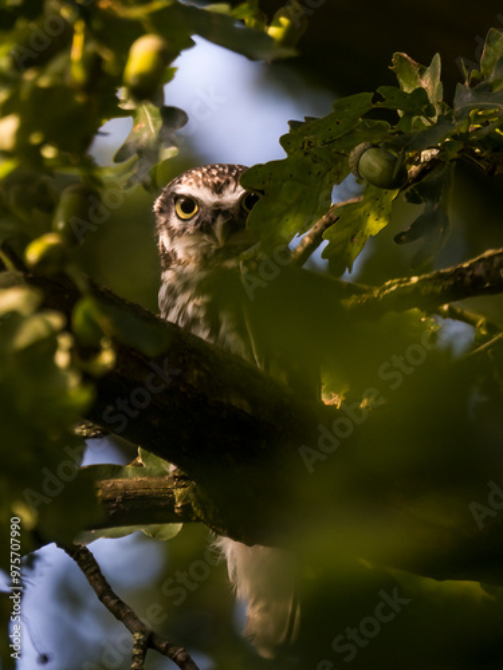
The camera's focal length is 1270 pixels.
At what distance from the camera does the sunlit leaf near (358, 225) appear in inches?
21.3
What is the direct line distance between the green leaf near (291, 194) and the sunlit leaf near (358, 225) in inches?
1.4
